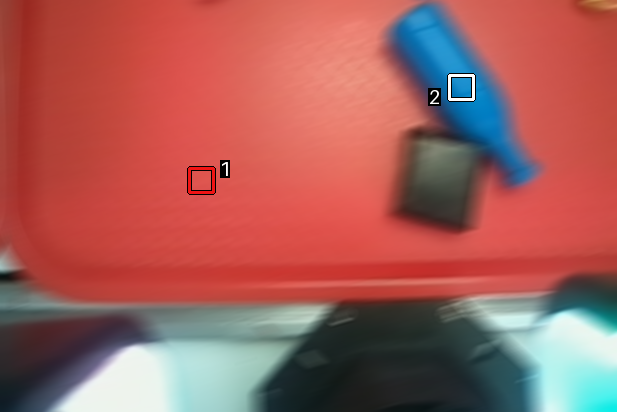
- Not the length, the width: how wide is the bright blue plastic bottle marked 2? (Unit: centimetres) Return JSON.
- {"result_cm": 3.4}
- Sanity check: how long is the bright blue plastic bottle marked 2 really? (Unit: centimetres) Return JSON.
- {"result_cm": 11.1}
